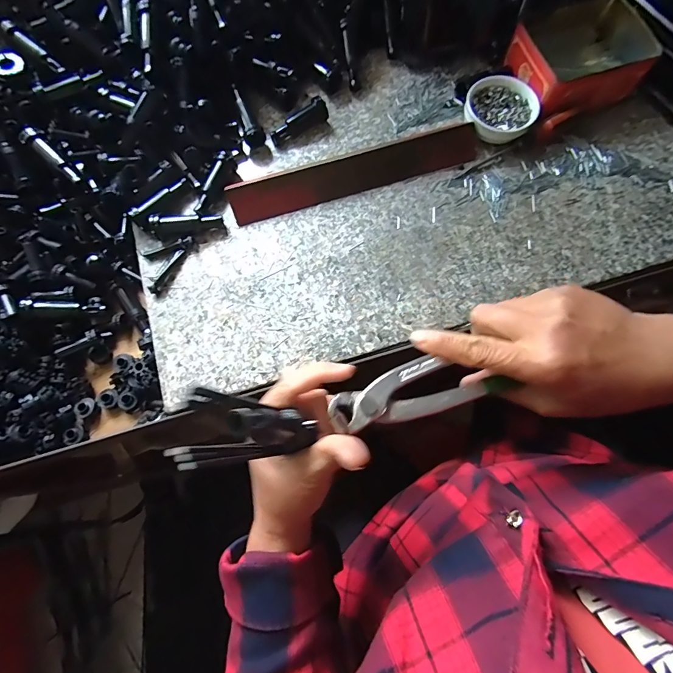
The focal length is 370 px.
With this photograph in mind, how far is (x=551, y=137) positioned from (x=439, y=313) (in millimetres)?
235

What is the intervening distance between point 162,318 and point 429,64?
1.371 ft

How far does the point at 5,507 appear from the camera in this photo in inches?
34.12

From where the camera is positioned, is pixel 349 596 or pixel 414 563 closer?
pixel 414 563

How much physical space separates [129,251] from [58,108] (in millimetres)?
158

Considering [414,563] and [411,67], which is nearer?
[414,563]

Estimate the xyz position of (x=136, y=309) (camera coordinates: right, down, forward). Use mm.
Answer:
(-197, -27, 365)

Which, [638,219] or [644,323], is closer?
[644,323]

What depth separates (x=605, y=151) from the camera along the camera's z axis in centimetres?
40.2

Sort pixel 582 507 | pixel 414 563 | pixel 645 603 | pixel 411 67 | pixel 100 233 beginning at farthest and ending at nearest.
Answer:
pixel 411 67, pixel 100 233, pixel 414 563, pixel 582 507, pixel 645 603

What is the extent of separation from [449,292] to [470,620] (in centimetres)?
25.2

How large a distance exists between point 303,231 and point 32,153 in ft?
0.886

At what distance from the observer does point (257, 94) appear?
0.421 m

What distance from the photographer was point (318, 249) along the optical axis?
1.210 feet

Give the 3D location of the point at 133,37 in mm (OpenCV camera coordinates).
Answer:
(-196, -289, 358)

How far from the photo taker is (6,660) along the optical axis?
931 mm

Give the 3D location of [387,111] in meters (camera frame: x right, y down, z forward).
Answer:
(0.058, -0.256, 0.420)

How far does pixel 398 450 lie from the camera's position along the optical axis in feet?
1.827

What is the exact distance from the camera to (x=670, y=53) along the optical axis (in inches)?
16.02

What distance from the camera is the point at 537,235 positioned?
37.3 cm

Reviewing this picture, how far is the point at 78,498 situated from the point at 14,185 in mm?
986

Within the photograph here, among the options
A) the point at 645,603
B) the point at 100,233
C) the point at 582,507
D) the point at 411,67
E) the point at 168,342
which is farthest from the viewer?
the point at 411,67

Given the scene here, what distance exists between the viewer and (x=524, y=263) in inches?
14.30
